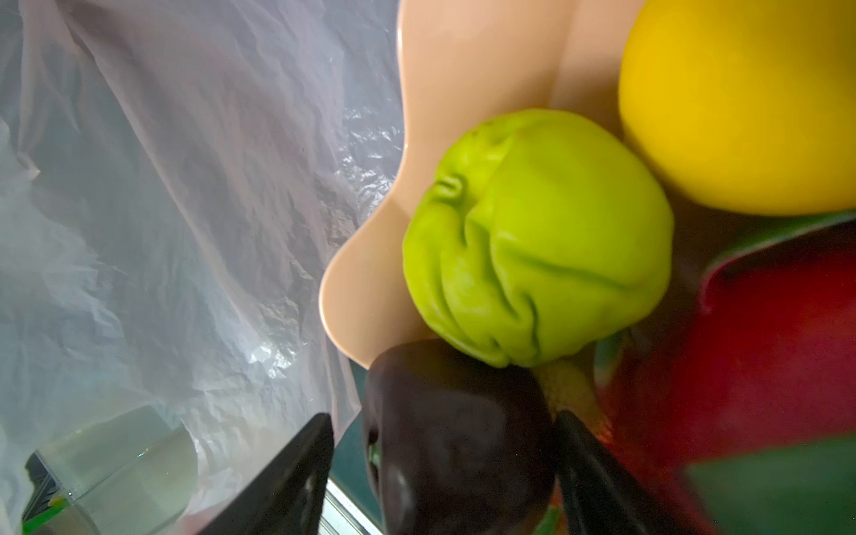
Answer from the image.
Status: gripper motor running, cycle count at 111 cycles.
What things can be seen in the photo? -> Fruit-like objects, a peach-coloured dish, plastic bag, gripper fingers
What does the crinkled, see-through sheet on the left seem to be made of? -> It seems to be made of thin, translucent plastic.
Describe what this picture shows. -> A close view shows dark gripper fingers around a dark purple fruit-like object, beside a wrinkled lime-green one, a yellow one and a red and green piece, with a peach-coloured dish and a translucent plastic bag.
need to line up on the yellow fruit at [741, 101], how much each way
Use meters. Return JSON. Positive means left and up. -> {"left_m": -0.050, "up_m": 0.087}
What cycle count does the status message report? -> 111 cycles
